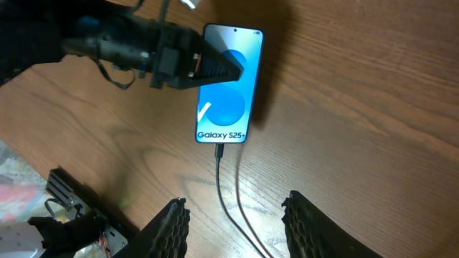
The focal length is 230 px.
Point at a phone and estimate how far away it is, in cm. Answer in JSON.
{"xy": [225, 97], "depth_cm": 31.4}
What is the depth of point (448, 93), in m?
0.278
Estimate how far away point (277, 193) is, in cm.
36.7
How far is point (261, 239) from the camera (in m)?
0.381
